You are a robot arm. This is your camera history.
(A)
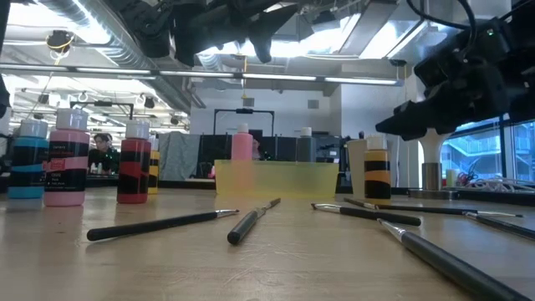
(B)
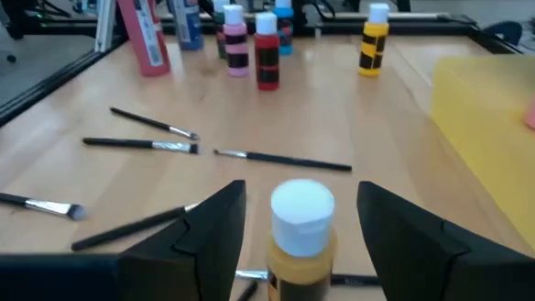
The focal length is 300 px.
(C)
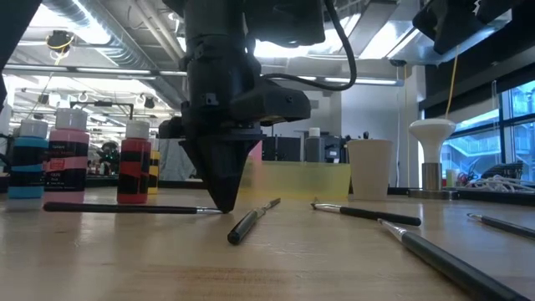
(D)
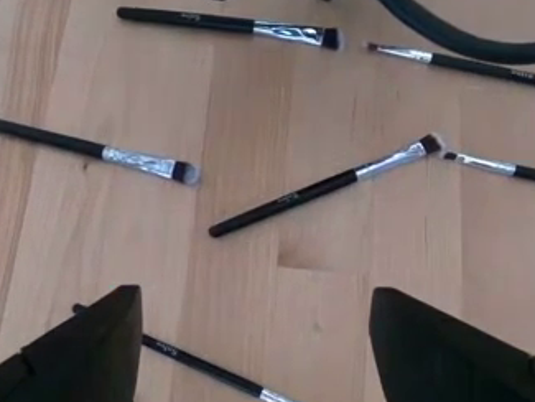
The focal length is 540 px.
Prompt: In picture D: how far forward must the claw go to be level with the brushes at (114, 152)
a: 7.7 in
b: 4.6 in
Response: a: 7.7 in

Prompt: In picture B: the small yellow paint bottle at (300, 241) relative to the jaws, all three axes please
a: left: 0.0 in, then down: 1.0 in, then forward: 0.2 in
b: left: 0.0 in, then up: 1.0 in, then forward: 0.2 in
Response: a: left: 0.0 in, then down: 1.0 in, then forward: 0.2 in

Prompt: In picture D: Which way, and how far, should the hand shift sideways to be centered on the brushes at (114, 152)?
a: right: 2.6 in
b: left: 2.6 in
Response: b: left: 2.6 in

